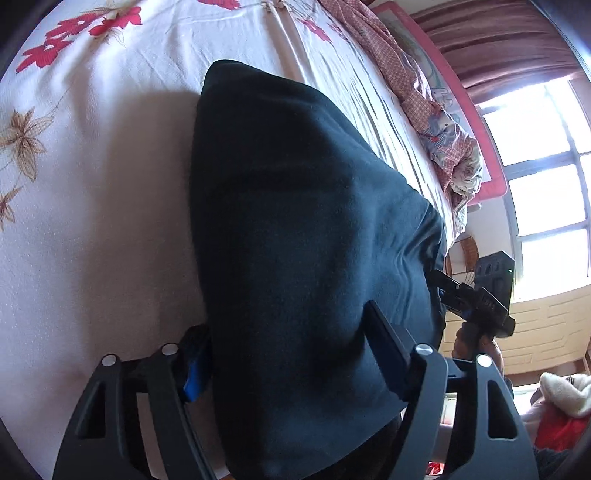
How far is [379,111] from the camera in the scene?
40.1 cm

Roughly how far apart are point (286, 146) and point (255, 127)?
1.8cm

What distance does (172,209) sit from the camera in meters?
0.10

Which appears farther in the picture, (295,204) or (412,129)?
(412,129)

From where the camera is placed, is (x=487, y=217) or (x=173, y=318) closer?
(x=173, y=318)

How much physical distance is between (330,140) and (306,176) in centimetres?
2.7

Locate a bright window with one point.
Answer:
(543, 177)

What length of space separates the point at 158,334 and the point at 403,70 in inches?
35.73

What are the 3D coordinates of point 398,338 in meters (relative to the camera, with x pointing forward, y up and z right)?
(0.080, -0.037, 0.042)

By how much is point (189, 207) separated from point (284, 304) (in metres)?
0.07

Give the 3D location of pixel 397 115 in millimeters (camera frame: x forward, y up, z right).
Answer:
(511, 365, 287)

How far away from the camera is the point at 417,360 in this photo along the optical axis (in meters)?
0.06

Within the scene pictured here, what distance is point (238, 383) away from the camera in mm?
77

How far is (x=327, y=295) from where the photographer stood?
0.314ft

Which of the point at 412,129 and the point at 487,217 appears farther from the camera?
the point at 487,217

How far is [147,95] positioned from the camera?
9.6cm

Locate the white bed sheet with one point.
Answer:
(92, 222)

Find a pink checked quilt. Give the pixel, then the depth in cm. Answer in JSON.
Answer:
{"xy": [436, 122], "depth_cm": 57.0}

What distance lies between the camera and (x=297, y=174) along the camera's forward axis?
99 millimetres

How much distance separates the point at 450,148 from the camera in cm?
59.8
